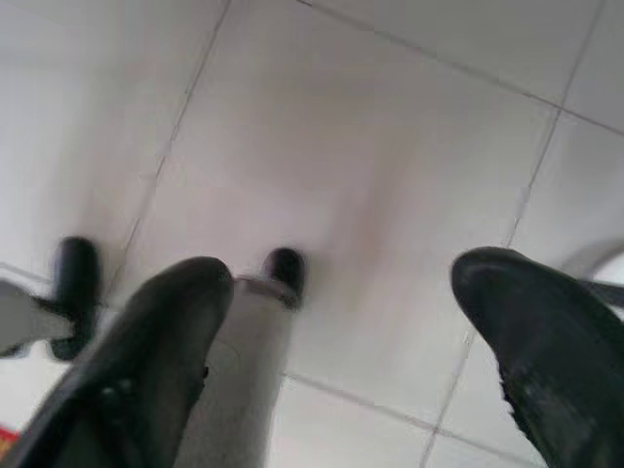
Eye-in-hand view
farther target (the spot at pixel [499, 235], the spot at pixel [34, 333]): the spot at pixel [499, 235]
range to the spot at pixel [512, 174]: 60.6 cm
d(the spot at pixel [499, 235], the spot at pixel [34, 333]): 64.4 cm
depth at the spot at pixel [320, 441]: 59.2 cm
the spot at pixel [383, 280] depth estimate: 59.7 cm
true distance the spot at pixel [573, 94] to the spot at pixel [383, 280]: 40.6 cm
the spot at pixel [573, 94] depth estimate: 59.7 cm
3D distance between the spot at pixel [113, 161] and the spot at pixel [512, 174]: 61.9 cm
